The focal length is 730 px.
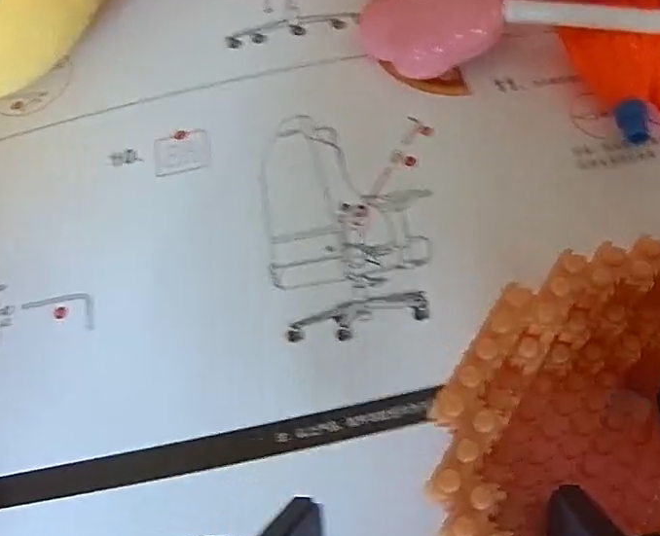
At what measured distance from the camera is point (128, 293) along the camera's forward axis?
0.720 ft

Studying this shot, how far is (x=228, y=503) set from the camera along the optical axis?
0.188 metres

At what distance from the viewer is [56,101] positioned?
260 mm

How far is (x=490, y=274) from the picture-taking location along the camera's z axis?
0.214 metres

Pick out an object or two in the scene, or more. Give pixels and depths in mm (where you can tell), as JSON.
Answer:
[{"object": "peach studded rubber ring", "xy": [618, 427]}, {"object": "white chair-assembly instruction sheet", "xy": [170, 223], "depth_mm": 230}]

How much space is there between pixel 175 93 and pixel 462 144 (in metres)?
0.104

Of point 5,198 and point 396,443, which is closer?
point 396,443

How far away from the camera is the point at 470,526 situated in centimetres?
12.9

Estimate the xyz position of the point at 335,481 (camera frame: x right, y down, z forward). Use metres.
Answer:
(0.001, 0.056, 0.188)

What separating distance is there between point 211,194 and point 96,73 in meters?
0.080

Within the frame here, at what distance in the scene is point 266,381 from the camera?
203 millimetres

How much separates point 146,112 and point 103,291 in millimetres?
70

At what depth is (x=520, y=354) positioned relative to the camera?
0.143 meters

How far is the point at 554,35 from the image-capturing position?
260 millimetres

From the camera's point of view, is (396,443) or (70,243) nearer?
(396,443)

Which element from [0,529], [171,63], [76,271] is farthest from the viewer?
[171,63]

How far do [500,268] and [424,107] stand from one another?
0.066 meters

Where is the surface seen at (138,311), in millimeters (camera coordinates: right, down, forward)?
(-58, 12, 216)
